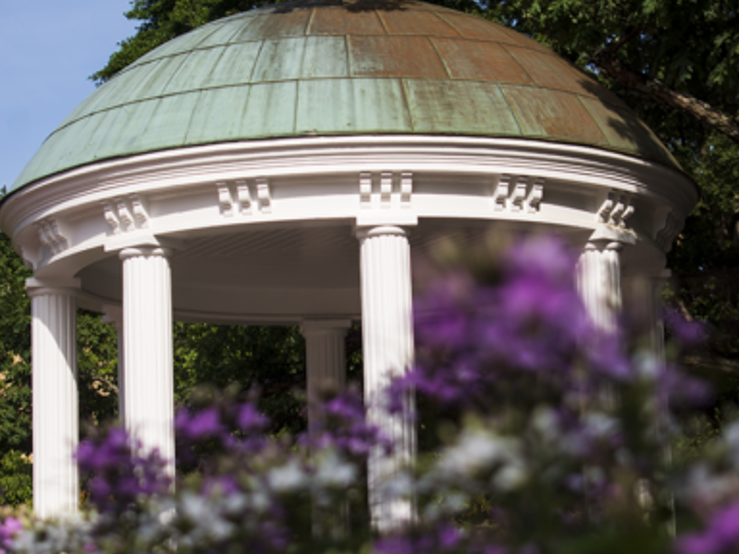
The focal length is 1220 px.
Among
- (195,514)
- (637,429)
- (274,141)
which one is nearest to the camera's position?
(637,429)

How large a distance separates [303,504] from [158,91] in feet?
38.1

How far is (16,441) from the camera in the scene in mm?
32131

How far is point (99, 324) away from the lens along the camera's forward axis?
1433 inches

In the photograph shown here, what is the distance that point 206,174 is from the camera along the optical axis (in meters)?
15.9

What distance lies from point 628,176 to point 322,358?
32.2 feet

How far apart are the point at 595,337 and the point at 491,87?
38.7ft

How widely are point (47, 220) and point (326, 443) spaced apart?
11.3 metres

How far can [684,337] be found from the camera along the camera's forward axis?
6.61m

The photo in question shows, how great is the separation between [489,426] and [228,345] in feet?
97.4

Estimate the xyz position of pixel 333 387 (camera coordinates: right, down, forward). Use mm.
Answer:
(-234, 726, 8006)

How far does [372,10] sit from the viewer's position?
18.8 metres

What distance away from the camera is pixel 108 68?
4138 centimetres

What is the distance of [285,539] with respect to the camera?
6.66 meters

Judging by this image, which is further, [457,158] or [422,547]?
[457,158]

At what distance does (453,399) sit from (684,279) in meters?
23.2

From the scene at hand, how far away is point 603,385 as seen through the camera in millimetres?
5496

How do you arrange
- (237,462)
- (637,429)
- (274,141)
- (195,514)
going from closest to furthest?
(637,429)
(195,514)
(237,462)
(274,141)

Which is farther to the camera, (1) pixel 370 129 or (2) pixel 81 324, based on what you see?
(2) pixel 81 324

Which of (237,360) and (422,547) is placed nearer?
(422,547)

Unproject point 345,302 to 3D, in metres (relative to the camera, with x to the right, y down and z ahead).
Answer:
(-0.49, 0.53, 25.10)

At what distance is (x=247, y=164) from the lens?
1573 centimetres

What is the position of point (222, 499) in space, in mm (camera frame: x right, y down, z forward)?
(-764, 1154, 6314)
